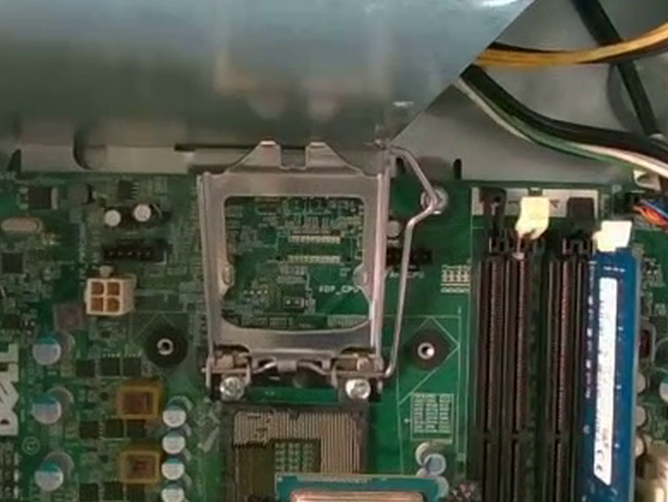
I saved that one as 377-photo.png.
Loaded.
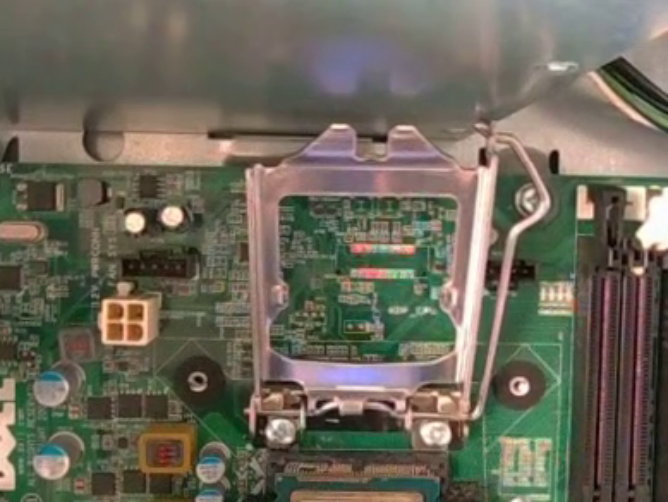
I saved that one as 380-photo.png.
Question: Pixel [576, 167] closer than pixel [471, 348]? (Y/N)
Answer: N

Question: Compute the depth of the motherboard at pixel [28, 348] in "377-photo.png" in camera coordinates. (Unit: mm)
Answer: About 192mm

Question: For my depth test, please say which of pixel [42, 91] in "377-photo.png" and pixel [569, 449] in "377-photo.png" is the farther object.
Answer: Pixel [569, 449] in "377-photo.png"

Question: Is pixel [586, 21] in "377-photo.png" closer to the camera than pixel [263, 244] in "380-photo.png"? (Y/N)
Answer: N

